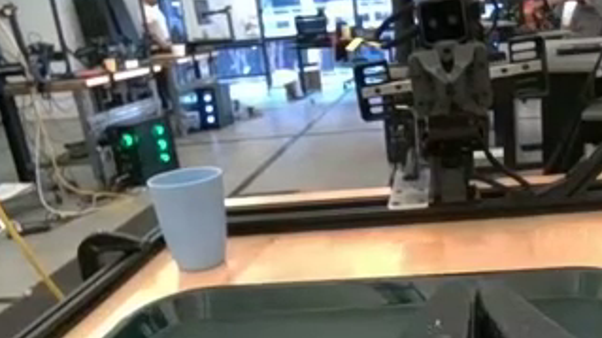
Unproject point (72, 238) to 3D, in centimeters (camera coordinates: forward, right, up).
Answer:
(366.0, -123.7, -39.6)

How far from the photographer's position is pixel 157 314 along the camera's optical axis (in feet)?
1.882

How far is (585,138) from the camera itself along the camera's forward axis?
0.968 m

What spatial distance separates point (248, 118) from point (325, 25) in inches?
44.84

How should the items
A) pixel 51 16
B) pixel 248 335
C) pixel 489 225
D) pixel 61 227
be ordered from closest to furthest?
1. pixel 248 335
2. pixel 489 225
3. pixel 61 227
4. pixel 51 16

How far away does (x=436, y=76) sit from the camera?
54.0 cm

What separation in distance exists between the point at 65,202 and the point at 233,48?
208.3 cm

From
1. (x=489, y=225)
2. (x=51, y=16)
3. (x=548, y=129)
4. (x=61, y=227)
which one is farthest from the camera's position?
(x=51, y=16)

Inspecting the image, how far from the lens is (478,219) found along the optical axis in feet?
2.376

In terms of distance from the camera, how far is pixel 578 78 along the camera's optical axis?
958 millimetres

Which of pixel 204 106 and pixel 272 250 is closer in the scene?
pixel 272 250

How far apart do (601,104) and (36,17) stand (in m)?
4.878

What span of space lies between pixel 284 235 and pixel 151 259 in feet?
0.508

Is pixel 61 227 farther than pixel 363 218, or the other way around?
pixel 61 227

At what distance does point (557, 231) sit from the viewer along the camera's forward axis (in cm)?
65.0

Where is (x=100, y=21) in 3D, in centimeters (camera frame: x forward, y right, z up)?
(522.7, -151.5, 113.8)

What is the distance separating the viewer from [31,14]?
5.031 meters

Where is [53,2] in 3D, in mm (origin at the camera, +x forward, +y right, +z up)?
(5196, -1842, 1258)

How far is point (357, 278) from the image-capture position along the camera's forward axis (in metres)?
0.564

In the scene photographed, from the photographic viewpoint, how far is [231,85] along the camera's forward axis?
5.814 metres

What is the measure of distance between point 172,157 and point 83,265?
13.814 ft

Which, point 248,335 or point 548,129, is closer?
point 248,335

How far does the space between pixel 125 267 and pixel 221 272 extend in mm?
105
